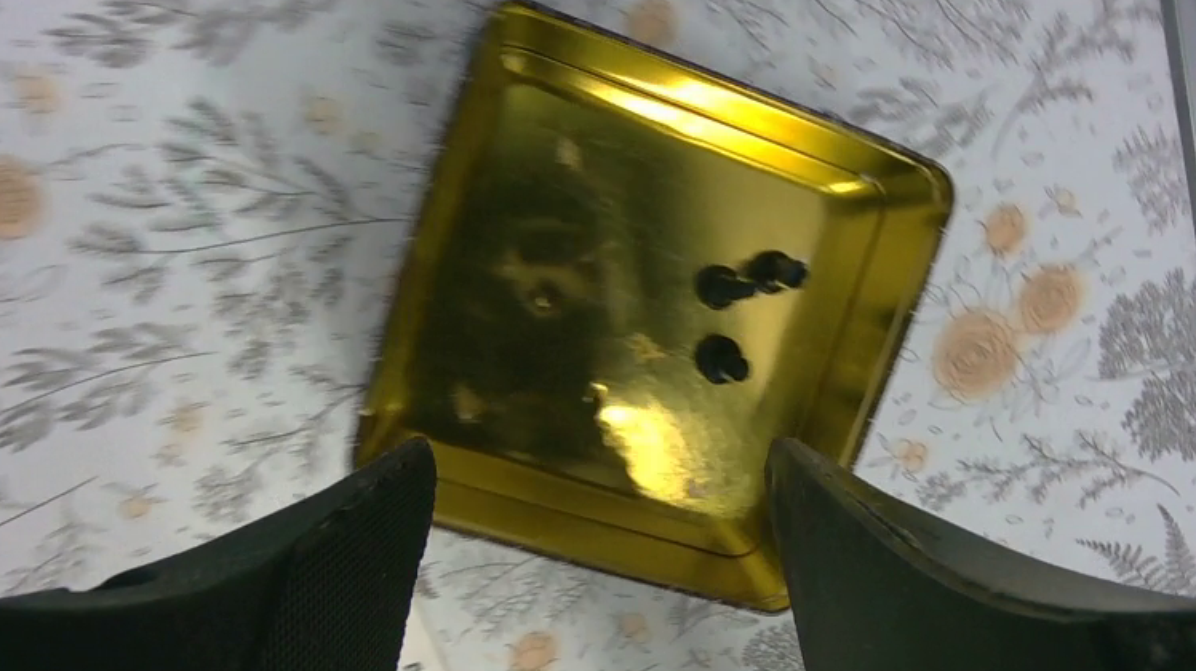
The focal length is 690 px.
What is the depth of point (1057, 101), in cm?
28.8
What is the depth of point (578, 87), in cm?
26.0
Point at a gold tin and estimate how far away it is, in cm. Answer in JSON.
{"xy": [630, 171], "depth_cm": 26.9}
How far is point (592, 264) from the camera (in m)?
0.274
